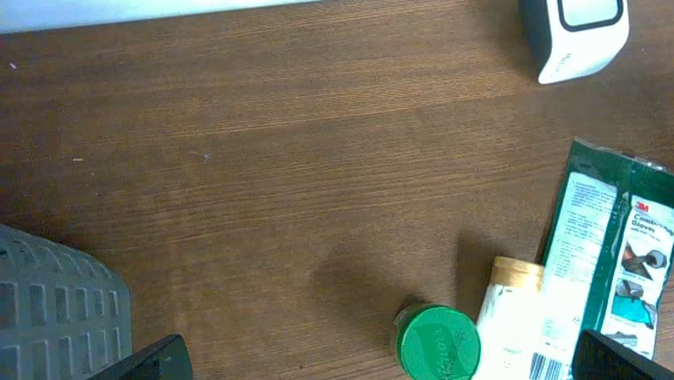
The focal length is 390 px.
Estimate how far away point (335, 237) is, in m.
0.40
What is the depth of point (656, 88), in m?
0.47
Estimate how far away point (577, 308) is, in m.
0.39
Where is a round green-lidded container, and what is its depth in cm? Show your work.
Position in the image: (435, 341)
Edges: (393, 348), (480, 348)
Apparent span = 480 - 393 = 87 px
Real span ~ 7.0 cm
Distance from the camera = focal length * real span / apparent span = 390 * 7.0 / 87 = 31.4 cm
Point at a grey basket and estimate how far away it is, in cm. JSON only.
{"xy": [65, 297], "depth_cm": 25.9}
